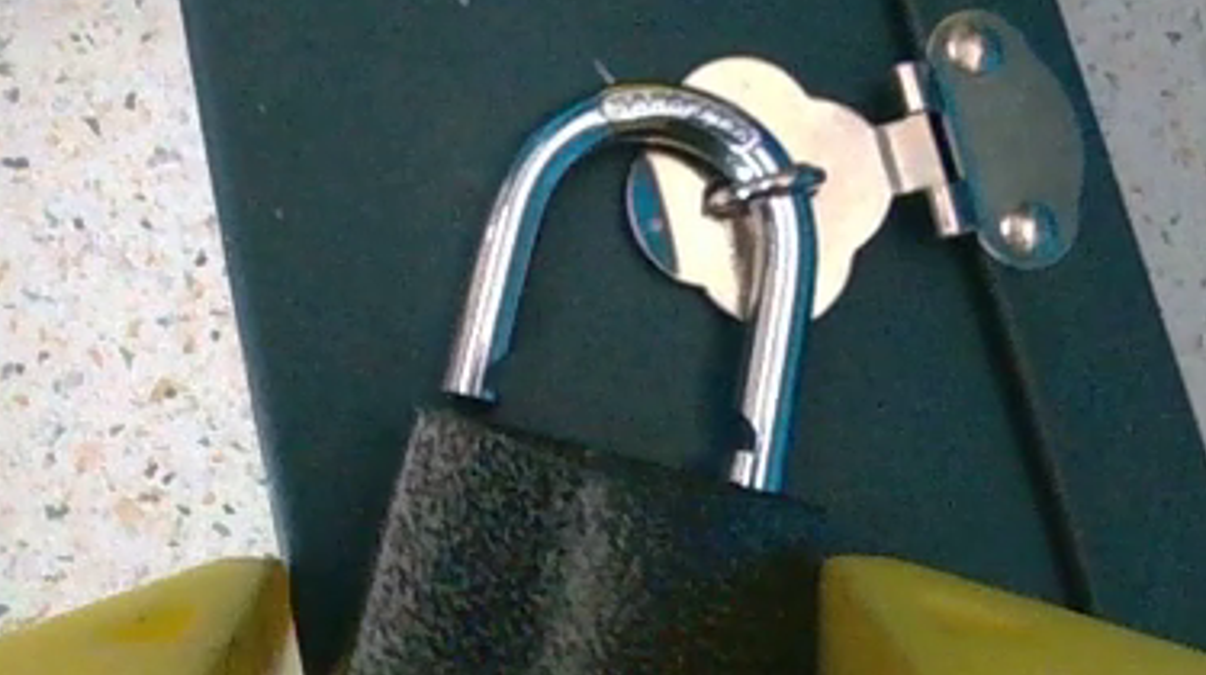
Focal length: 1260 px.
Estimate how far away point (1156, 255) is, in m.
0.256
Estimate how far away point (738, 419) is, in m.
0.100
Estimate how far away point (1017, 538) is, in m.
0.104
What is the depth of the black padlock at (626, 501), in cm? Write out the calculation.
Real size ≈ 3.0 cm
Edge pixels: (413, 439), (817, 558)
Apparent size = √((817 - 413)² + (558 - 439)²) = 421 px
Depth = focal length · real size / apparent size = 1260 · 3.0 / 421 = 9.0 cm
